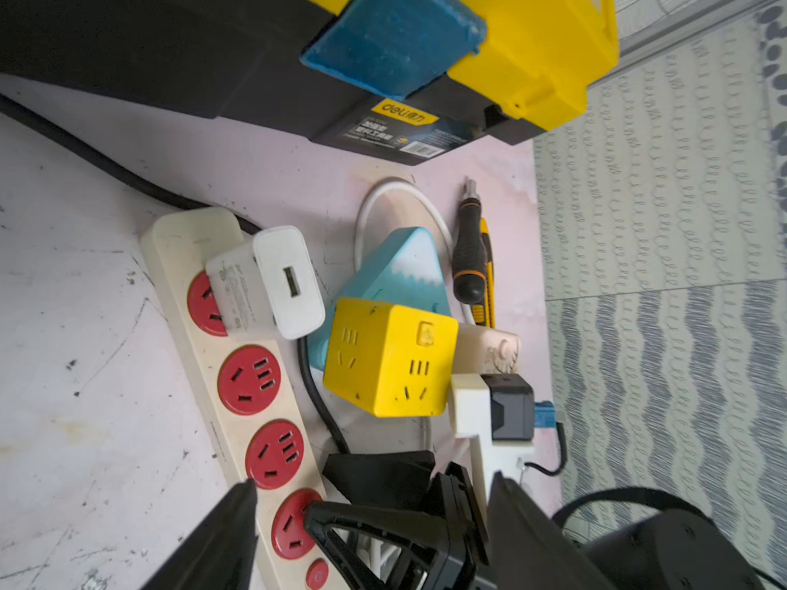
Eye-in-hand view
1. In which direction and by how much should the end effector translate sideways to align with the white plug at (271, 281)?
About 4.4 cm left, I think.
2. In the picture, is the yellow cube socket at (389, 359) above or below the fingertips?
In the picture, the yellow cube socket at (389, 359) is above the fingertips.
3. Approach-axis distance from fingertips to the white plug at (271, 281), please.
Estimated 7.5 cm.
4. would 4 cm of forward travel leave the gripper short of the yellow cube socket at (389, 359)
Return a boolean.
True
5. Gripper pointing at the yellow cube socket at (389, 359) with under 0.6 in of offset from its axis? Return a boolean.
False
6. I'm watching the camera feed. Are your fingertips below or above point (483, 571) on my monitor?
In the frame, the fingertips are above point (483, 571).
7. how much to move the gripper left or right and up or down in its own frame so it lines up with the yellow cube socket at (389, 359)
Move the gripper 0.8 cm right and 2.4 cm down.
